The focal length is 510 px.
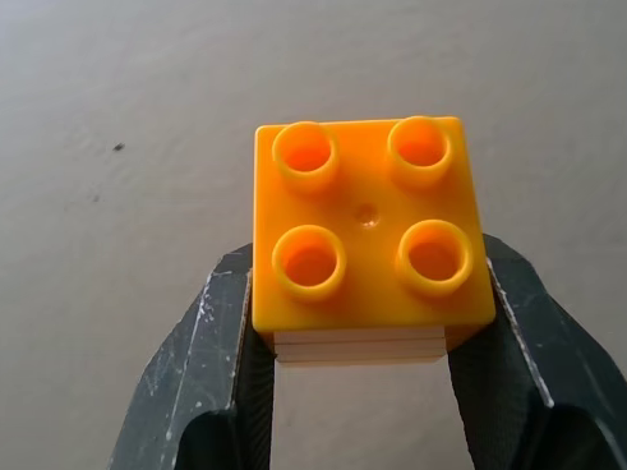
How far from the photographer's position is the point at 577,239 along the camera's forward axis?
127mm

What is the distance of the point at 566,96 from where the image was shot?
15.2 cm

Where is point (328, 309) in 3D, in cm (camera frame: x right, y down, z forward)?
(0.2, 1.0, 7.0)

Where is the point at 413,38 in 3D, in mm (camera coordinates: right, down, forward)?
(32, -64, 163)

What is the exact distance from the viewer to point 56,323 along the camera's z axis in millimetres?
116

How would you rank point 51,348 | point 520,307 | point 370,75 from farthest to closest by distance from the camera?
point 370,75 > point 51,348 > point 520,307

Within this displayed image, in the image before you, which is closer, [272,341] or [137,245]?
[272,341]

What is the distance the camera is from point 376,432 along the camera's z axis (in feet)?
0.284

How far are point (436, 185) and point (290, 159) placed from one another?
22 millimetres

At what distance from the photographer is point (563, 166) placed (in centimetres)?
13.8

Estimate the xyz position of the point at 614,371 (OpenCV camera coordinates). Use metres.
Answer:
(0.036, 0.016, 0.061)

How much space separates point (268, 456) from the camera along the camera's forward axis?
0.079 meters

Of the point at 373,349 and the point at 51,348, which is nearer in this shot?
the point at 373,349

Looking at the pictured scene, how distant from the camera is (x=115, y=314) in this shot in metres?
0.114

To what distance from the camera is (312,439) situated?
0.087m

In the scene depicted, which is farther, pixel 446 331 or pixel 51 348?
pixel 51 348

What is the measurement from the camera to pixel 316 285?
73 mm

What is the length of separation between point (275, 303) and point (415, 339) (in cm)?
2.2

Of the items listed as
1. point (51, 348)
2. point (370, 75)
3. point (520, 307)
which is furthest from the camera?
point (370, 75)

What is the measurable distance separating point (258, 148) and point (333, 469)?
0.054m

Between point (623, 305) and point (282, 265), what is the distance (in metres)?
0.090

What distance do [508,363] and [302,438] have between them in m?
0.039

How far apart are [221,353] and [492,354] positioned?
37 mm
